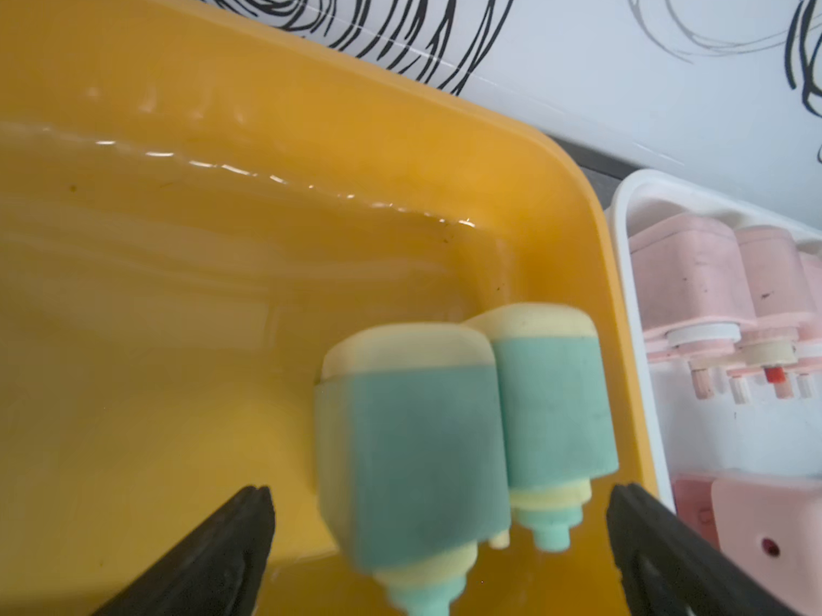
To drag the pink sharpener at pixel 794,529 toward the centre of the photo, which way should it be pulled, left or right?
left
If you push the pink sharpener at pixel 794,529 toward the centre of the photo, on which side of it are you, right or left?
right
